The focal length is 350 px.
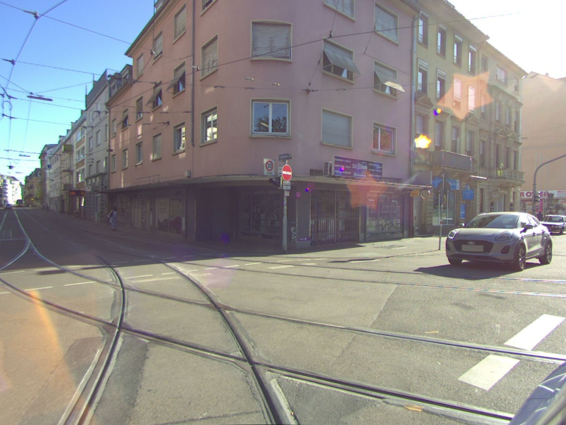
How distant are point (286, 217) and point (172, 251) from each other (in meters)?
5.59

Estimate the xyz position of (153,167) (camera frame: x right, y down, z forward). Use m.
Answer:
(-8.44, -2.80, 22.45)

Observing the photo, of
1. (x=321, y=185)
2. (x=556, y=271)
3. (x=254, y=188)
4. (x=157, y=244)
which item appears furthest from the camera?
(x=254, y=188)

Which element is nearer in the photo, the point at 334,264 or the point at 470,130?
the point at 334,264

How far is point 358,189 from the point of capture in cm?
1807

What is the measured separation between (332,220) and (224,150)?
6.29 meters

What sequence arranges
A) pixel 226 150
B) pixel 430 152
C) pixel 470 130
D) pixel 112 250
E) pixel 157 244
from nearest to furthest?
pixel 112 250
pixel 157 244
pixel 226 150
pixel 430 152
pixel 470 130

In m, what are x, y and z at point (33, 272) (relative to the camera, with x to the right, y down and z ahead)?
(-5.77, 1.33, 7.87)

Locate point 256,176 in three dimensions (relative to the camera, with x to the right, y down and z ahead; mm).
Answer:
(-1102, -1443, 14572)

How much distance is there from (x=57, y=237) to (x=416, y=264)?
16.5 metres

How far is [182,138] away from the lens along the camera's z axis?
1915 centimetres

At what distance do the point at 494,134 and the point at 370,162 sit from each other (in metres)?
18.5

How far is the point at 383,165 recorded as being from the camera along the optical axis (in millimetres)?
16948

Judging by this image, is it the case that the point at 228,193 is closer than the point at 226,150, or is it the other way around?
the point at 226,150

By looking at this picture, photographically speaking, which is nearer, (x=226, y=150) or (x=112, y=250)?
(x=112, y=250)

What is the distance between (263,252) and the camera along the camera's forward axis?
492 inches

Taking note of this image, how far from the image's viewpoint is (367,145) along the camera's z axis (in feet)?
59.9

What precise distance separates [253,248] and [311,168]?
469cm

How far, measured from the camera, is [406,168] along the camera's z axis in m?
20.8

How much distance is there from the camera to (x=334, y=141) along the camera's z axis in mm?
16554

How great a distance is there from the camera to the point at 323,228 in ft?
65.4

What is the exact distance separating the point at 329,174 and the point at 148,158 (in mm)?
14258

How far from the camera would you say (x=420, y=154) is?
71.1 feet
